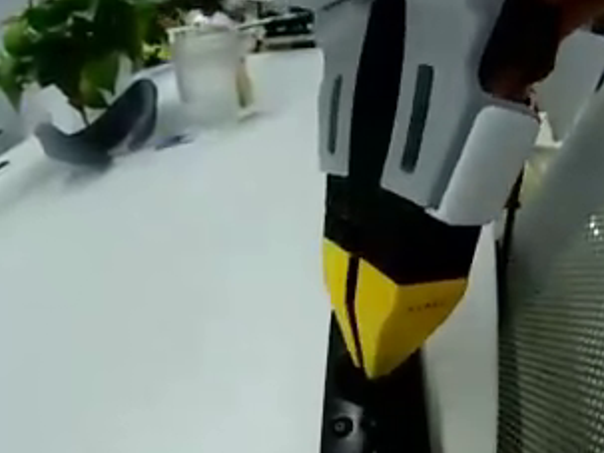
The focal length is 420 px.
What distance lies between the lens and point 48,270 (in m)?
0.296

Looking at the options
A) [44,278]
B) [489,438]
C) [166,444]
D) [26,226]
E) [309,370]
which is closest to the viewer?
[489,438]

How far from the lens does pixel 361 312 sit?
121 millimetres

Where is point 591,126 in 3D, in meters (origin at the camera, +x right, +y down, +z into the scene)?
(0.147, -0.062, 0.182)

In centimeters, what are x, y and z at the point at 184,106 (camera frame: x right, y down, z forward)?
(-16.3, -16.7, 54.9)

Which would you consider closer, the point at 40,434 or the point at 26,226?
the point at 40,434

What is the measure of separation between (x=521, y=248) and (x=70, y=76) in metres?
0.588

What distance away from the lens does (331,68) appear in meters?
0.130

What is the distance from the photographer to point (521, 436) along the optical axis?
0.457ft

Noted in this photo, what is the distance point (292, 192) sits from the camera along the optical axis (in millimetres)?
333

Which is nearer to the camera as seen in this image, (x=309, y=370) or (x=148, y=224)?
(x=309, y=370)

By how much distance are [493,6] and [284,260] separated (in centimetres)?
19.6

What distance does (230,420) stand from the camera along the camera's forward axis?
0.156 m

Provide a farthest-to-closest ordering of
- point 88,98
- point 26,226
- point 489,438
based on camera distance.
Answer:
point 88,98 → point 26,226 → point 489,438

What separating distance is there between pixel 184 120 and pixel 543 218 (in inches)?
19.14

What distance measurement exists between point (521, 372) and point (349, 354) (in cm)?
8.3

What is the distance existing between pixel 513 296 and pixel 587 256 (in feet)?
0.170

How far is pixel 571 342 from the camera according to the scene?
5.70 inches

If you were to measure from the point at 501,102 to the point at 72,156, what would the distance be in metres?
0.505

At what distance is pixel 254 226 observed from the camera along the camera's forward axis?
0.294 metres

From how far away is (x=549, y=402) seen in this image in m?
0.139

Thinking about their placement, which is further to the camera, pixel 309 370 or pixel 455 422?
pixel 309 370

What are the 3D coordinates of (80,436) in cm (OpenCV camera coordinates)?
(-10.6, 8.6, 15.7)
